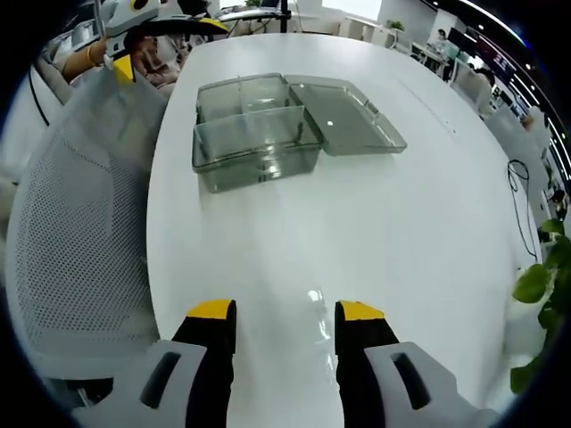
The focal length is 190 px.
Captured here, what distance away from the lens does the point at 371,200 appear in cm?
18.3

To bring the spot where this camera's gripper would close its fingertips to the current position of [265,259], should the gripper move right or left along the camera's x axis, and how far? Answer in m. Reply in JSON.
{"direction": "left", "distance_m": 0.021}

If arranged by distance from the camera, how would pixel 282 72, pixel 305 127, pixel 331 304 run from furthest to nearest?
pixel 282 72
pixel 305 127
pixel 331 304

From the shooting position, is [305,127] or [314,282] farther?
[305,127]

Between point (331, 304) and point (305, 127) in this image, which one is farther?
point (305, 127)

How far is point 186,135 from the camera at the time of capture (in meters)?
0.212

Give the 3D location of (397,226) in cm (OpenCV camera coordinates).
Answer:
(11.6, 0.8, 17.3)

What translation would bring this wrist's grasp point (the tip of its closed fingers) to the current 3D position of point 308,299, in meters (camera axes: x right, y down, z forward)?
(0.014, 0.005, 0.018)

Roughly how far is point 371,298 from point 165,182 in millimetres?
244

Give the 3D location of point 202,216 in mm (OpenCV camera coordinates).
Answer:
(-79, -2, 168)

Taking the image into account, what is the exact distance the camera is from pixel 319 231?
0.549ft

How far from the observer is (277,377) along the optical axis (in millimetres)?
114

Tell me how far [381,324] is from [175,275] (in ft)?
0.534

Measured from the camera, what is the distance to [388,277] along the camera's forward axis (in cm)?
15.1

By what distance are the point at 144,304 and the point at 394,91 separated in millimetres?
566

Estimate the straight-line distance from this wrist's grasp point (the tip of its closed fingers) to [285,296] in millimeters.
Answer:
19

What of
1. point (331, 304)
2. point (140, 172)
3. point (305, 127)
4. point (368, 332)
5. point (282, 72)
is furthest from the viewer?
point (282, 72)

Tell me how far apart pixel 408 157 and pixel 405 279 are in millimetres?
168

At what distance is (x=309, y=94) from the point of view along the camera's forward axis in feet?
0.700

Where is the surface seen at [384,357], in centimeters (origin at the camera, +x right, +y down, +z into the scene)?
(3.6, 5.1, 4.8)

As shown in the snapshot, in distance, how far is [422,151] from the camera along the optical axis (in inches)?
8.89

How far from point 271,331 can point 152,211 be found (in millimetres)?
169

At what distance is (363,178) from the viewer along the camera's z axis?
0.194 m

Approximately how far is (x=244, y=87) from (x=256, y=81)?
1.9cm

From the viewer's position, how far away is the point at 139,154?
0.204 m

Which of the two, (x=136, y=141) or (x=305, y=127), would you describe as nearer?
(x=305, y=127)

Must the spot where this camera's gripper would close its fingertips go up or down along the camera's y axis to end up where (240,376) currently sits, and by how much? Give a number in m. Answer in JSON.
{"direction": "down", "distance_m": 0.071}
